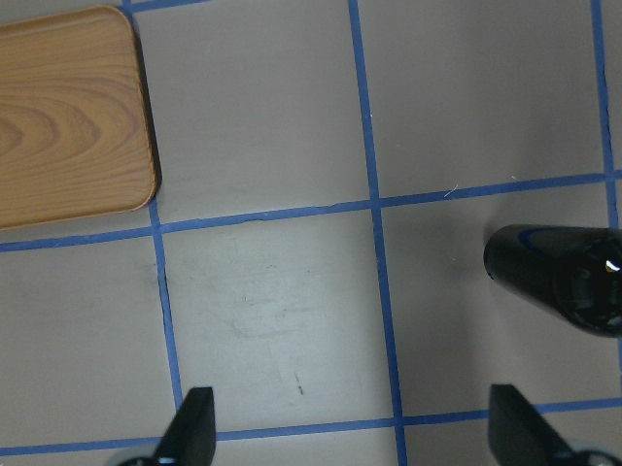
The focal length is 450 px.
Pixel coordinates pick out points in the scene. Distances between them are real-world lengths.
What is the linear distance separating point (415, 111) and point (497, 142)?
3.55 inches

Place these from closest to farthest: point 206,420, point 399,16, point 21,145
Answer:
1. point 206,420
2. point 399,16
3. point 21,145

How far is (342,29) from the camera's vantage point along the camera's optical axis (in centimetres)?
46.9

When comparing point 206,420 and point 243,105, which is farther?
point 243,105

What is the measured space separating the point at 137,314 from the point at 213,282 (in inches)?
3.68

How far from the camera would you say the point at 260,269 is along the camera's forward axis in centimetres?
48.9

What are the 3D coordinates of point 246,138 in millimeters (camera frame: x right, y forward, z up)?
(-74, 482, 101)

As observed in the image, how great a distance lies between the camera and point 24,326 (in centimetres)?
51.1

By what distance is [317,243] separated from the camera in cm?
48.4

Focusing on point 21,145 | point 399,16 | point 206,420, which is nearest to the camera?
point 206,420

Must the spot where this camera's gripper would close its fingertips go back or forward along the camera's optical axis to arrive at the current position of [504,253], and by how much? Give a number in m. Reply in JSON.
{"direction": "forward", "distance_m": 0.248}

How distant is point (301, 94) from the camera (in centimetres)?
47.6

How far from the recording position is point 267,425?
19.65 inches

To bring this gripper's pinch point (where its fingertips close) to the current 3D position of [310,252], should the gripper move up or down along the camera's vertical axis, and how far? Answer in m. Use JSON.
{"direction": "up", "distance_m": 0.036}

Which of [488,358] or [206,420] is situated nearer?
[206,420]

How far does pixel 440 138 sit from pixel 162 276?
0.335 metres

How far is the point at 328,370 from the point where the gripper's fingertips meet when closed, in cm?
34.4

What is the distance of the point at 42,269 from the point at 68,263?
32mm

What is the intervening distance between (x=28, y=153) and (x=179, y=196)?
0.176m

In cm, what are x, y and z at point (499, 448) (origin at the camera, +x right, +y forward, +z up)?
(5.7, 13.8, -6.7)

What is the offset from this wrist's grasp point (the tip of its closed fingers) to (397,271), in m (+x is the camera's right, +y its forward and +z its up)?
(0.076, 0.320, 0.017)

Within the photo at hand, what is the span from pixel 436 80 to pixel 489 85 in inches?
2.12

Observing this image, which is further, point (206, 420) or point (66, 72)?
point (66, 72)

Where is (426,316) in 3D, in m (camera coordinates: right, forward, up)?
(0.119, 0.481, -0.091)

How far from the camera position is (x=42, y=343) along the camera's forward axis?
20.10 inches

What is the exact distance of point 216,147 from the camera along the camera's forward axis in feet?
1.590

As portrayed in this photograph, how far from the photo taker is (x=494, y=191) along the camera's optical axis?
469 mm
